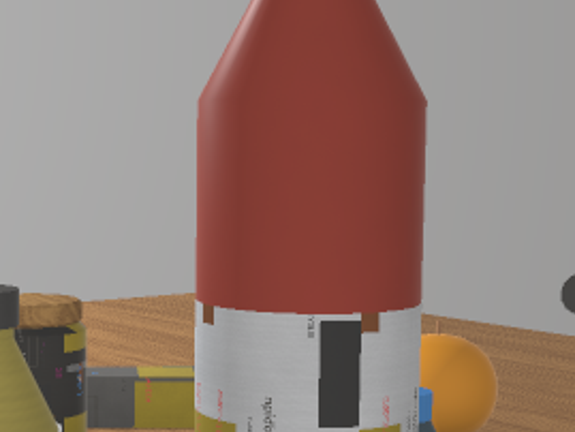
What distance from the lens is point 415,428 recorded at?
0.56 metres

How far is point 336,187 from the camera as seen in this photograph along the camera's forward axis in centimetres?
52.4

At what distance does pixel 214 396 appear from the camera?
54.5 cm

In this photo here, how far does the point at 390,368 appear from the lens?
0.54 metres

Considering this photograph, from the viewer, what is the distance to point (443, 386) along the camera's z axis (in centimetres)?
99.3

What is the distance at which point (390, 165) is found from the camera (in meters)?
0.53

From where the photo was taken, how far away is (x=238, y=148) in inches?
20.92
